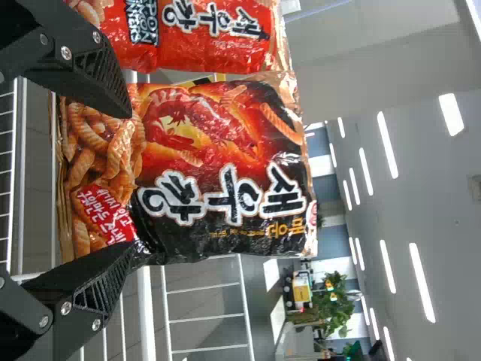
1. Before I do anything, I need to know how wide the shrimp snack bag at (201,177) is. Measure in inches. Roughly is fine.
Close to 8 inches.
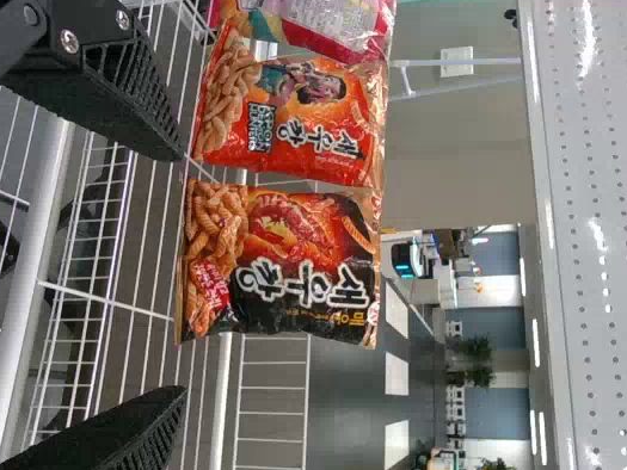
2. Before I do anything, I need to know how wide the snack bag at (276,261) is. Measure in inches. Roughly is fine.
Close to 8 inches.
